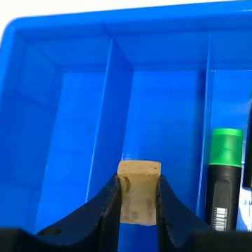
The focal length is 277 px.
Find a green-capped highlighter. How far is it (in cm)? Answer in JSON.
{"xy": [227, 178], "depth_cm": 22.1}
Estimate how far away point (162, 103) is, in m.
0.268
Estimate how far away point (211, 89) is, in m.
0.238
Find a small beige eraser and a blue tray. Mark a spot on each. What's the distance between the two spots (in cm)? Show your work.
Small beige eraser: pixel (139, 189), depth ≈ 13.4 cm
Blue tray: pixel (67, 118), depth ≈ 29.0 cm
Offset across the image ≈ 9.8 cm
Depth offset = 29.0 - 13.4 = 15.6 cm
Straight-line distance = √(offset across the image² + depth offset²) = √(9.8² + 15.6²) = 18.4 cm
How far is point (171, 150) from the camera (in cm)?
25.7
